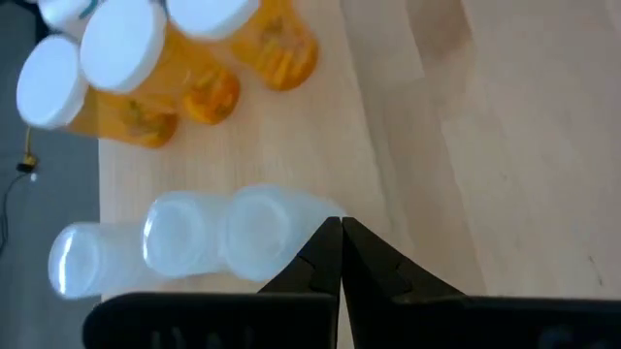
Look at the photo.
**Question:** camera to point (574, 139) longer than camera to point (231, 206)?
**Answer:** yes

**Question:** Which has the larger distance to the camera, point (241, 177) or point (452, 70)?
**Answer:** point (452, 70)

**Question:** Which is the more faraway one, point (18, 281) or point (145, 110)?
**Answer:** point (18, 281)

